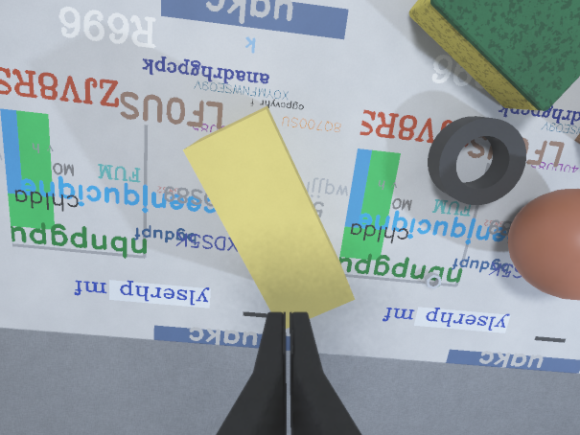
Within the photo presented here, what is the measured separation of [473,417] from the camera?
1523 millimetres

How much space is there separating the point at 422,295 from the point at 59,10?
29.0cm

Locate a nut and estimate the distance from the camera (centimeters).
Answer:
(434, 283), 28.5 centimeters

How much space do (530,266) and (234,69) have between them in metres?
0.209

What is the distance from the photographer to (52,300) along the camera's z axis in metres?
0.278

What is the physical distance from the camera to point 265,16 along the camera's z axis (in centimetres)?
23.1

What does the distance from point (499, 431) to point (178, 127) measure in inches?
70.50

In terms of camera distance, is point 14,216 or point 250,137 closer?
point 250,137

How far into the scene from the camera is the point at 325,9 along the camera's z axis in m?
0.231

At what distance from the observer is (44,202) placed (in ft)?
0.845

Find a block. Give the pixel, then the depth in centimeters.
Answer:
(269, 216), 21.2 centimeters

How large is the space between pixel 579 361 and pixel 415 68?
25.7 cm

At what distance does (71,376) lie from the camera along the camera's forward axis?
139.6 centimetres

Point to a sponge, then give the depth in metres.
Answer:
[513, 37], 0.203 metres

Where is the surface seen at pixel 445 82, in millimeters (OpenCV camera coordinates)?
(94, -82, 246)

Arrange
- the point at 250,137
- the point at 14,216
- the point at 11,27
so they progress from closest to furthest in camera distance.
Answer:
the point at 250,137, the point at 11,27, the point at 14,216

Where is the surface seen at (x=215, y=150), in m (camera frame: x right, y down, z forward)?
(-0.037, -0.033, 0.201)

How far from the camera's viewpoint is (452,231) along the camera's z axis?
0.276m

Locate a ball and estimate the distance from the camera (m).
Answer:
(555,243), 0.222 m

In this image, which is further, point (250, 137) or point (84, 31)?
point (84, 31)

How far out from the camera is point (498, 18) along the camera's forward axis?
0.200 meters
